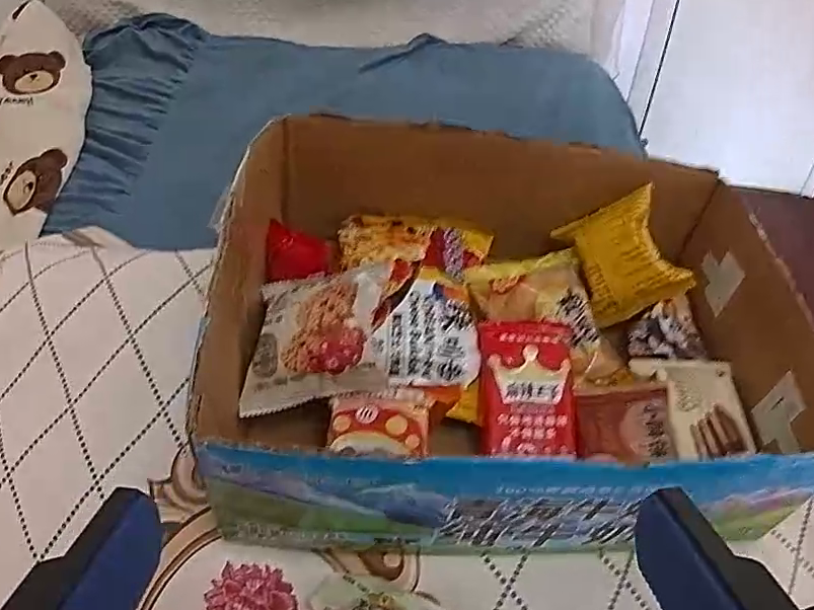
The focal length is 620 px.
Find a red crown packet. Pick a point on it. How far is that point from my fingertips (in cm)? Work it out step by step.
Where the fingertips would meet: pixel (399, 477), depth: about 13.1 cm
Red crown packet: pixel (528, 403), depth: about 35.6 cm
Forward = object depth - fingertip depth = 35.6 - 13.1 = 22.5 cm
Right of the fingertips: about 7.5 cm
Down from the fingertips: about 1.6 cm
Total distance = sqrt(forward^2 + right^2 + down^2) = sqrt(22.5^2 + 7.5^2 + 1.6^2) = 23.8 cm
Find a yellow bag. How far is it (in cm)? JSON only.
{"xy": [624, 256], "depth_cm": 39.7}
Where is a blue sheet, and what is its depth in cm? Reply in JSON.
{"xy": [391, 84], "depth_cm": 134.4}
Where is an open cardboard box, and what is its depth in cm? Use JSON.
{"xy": [493, 515], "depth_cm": 27.1}
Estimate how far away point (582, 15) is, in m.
1.46
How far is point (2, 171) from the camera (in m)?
1.01
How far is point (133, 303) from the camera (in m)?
0.41
